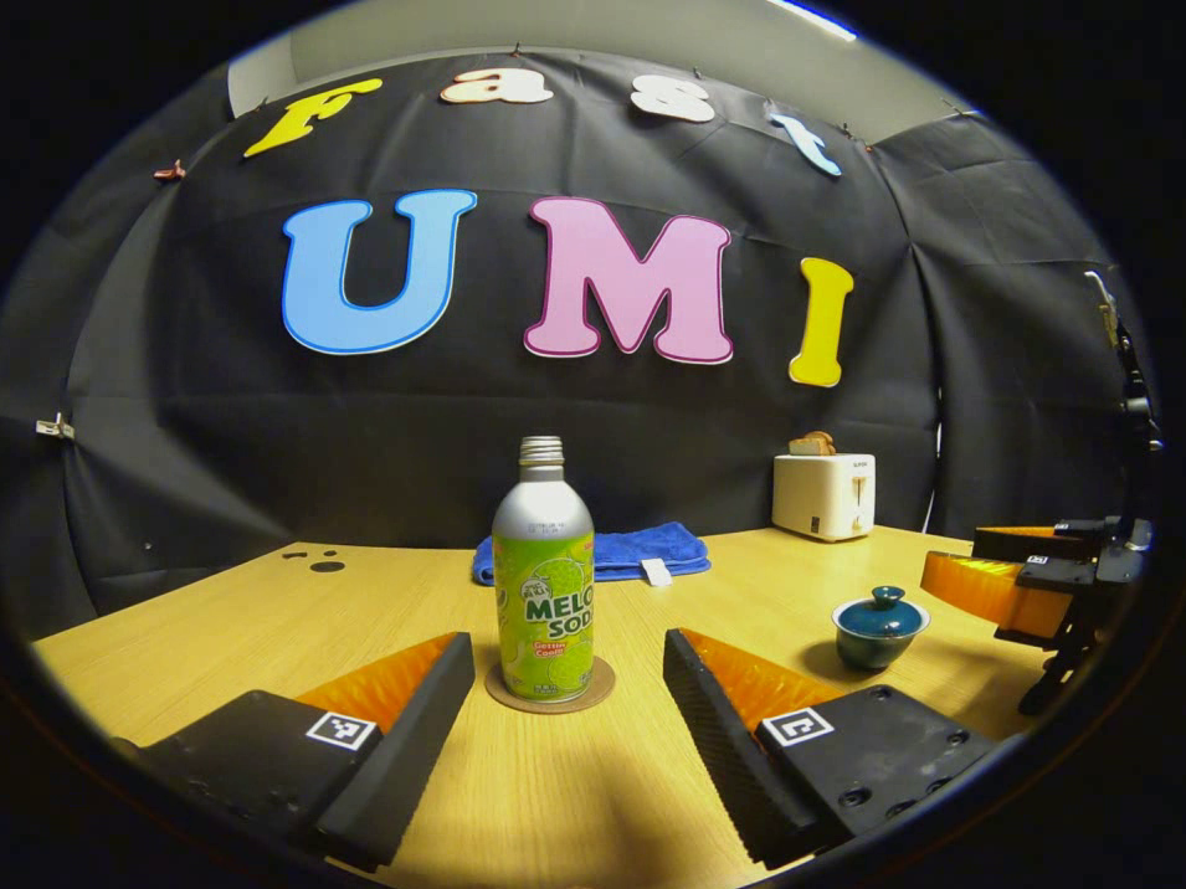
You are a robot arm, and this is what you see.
Do you think the melon soda bottle at (542, 532) is narrow enough for the gripper fingers if they open to 30 millimeters? no
Determine whether the melon soda bottle at (542, 532) is down or up from the round coaster at (601, 684) in the image. up
Relative to the melon soda bottle at (542, 532), where is the blue towel at (668, 544) along the camera's left/right, up/down and forward/back axes? 141 millimeters right, 95 millimeters down, 328 millimeters forward
Okay, so there's the round coaster at (601, 684). Is the blue towel at (668, 544) farther from the camera than that, or closer? farther
